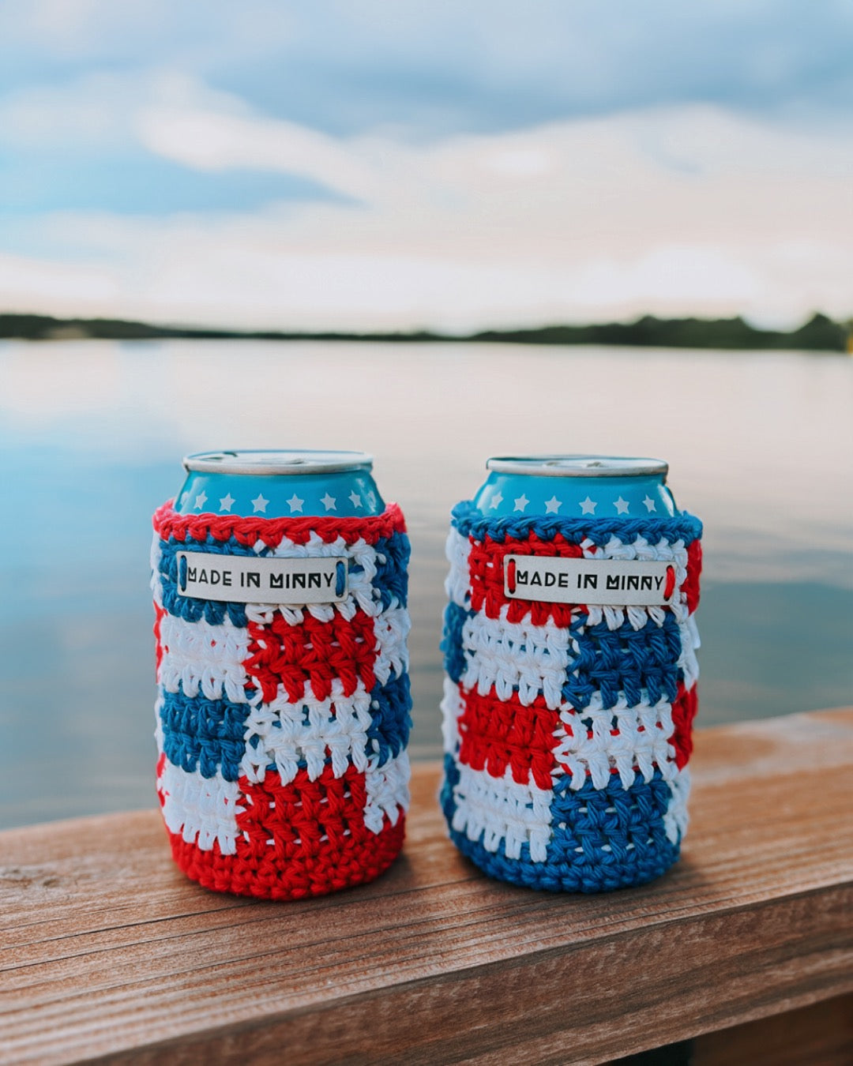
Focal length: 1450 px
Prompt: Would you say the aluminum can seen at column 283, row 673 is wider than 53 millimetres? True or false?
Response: True.

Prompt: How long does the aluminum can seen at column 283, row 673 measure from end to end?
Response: About 127 millimetres.

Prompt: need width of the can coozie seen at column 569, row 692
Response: About 72 millimetres.

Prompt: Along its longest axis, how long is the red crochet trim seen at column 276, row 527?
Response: About 69 millimetres.

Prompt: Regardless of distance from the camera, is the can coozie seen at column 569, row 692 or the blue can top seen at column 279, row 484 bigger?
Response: The can coozie.

